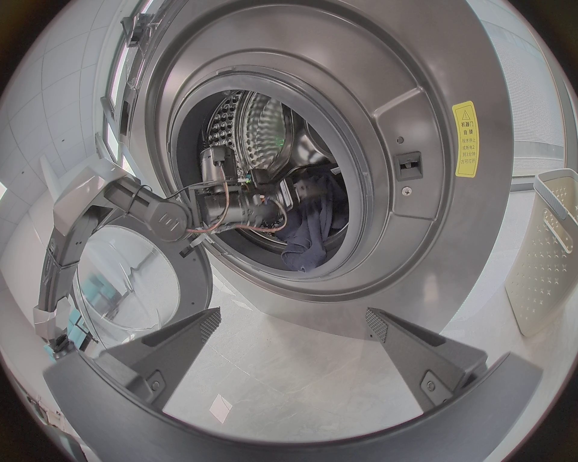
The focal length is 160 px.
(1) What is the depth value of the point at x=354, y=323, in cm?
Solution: 30.4 cm
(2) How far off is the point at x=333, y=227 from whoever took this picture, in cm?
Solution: 27.3 cm
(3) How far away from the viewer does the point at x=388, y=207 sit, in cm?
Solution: 12.7 cm
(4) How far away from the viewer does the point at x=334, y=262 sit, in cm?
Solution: 20.5 cm
